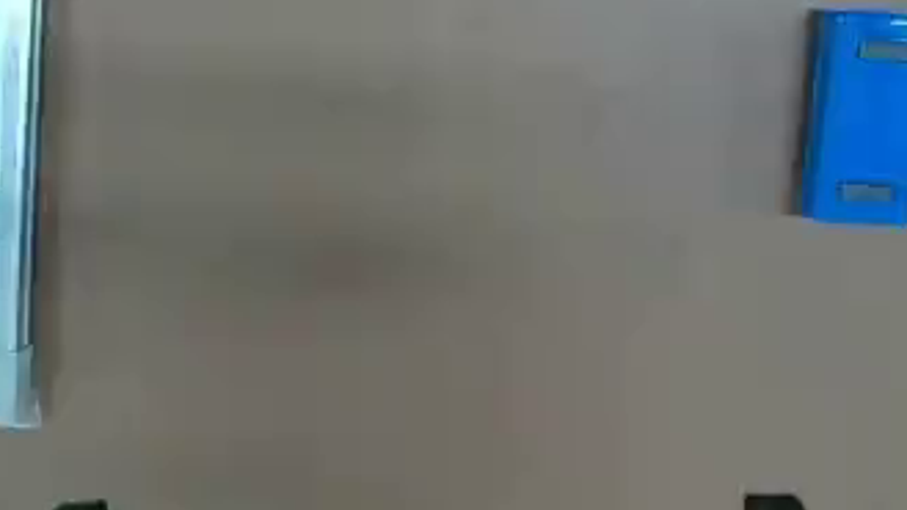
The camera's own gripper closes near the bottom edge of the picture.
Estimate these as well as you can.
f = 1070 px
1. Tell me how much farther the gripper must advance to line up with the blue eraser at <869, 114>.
Approx. 15.3 inches
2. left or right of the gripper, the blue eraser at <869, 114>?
Right
